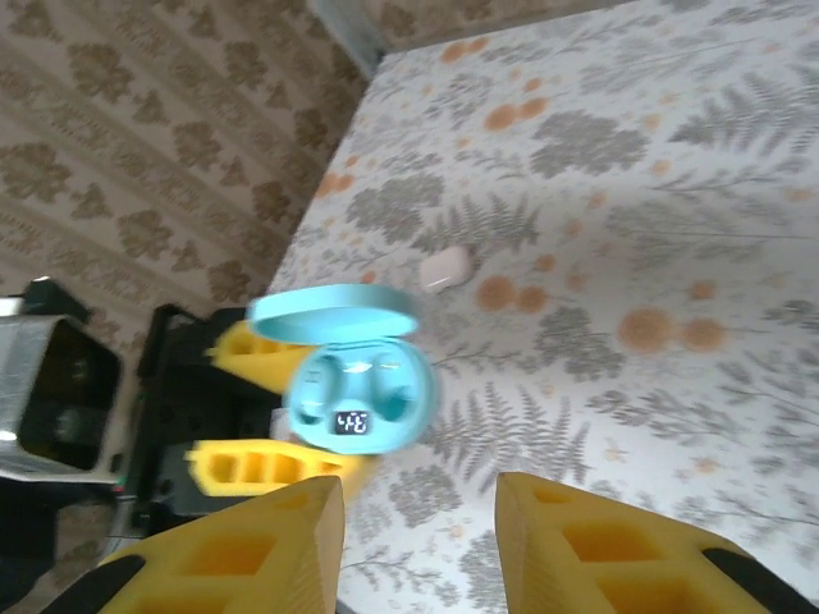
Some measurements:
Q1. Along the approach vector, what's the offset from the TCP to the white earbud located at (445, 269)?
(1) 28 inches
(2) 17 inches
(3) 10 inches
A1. (2)

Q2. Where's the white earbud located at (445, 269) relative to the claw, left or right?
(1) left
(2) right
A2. (2)

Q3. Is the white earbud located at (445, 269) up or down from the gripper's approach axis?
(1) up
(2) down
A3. (2)

